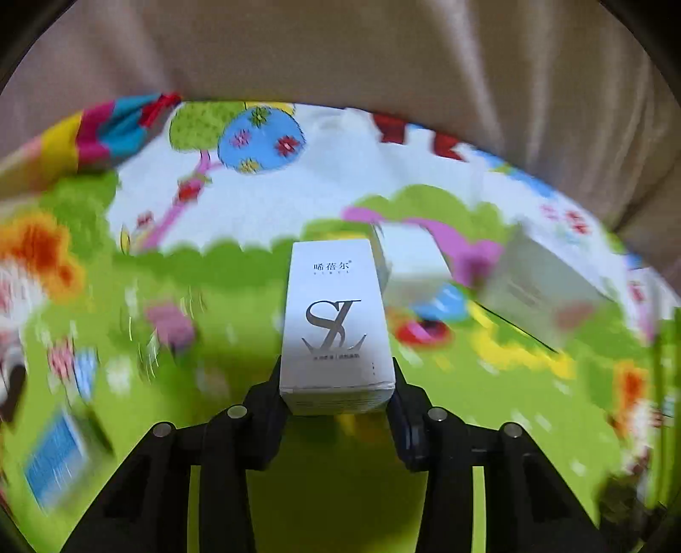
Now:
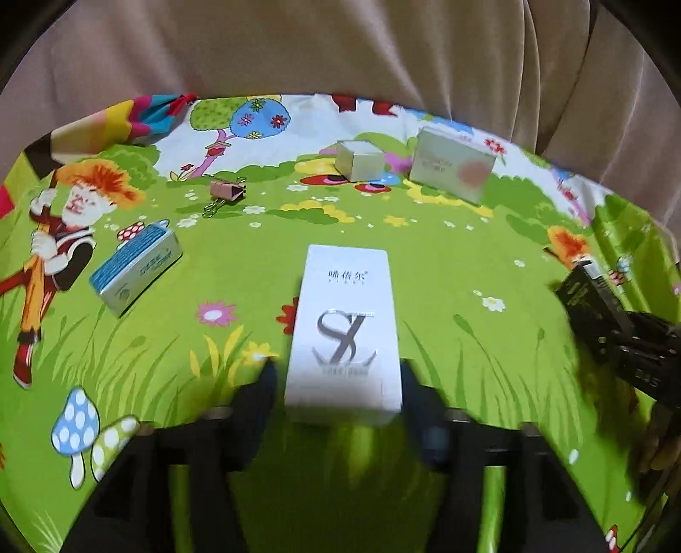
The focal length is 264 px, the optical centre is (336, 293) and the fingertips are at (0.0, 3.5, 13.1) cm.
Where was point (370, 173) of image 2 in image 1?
[419, 291]
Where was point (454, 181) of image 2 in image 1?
[545, 321]
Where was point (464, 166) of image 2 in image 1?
[567, 306]
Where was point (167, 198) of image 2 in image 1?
[107, 294]
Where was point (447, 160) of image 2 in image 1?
[548, 294]
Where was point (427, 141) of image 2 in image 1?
[530, 259]
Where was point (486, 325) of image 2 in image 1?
out of view
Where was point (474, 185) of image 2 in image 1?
[567, 328]
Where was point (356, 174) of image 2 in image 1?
[394, 293]
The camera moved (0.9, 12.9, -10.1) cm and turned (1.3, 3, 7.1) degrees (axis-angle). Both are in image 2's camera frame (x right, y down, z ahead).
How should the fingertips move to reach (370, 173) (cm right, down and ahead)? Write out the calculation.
Match in image 1: (419, 291)
Lens distortion: too large to triangulate
Depth by eye ≈ 25.7 cm
Right of the camera ≈ 3.6 cm
Down from the camera ≈ -12.7 cm
Offset = (right, down, depth) − fingertips = (3.6, -12.7, 25.7) − (0.0, 3.5, 13.1) = (3.6, -16.2, 12.6) cm
Between the fingers? no
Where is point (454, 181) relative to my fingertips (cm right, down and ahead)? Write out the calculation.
Match in image 1: (545, 321)
Lens distortion: too large to triangulate
Depth by eye ≈ 24.9 cm
Right of the camera ≈ 13.0 cm
Down from the camera ≈ -12.4 cm
Offset = (right, down, depth) − fingertips = (13.0, -12.4, 24.9) − (0.0, 3.5, 13.1) = (13.0, -15.9, 11.8) cm
Between the fingers? no
